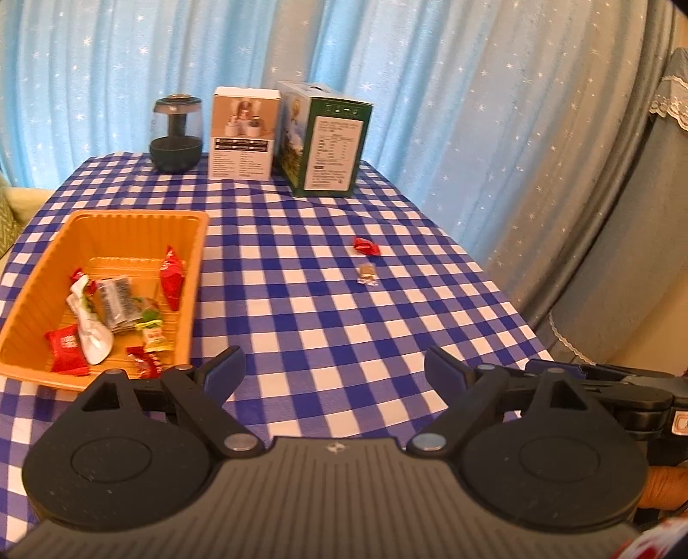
Prompt: Depth estimate for the spot at (196, 37), please. Tell me briefly.
Response: It's roughly 63.6 cm from the lens.

Prompt: Depth estimate for the spot at (286, 216), please. Tell me briefly.
Response: It's roughly 55.0 cm from the lens.

Prompt: Depth estimate for the spot at (82, 111), please. Tell me briefly.
Response: It's roughly 70.0 cm from the lens.

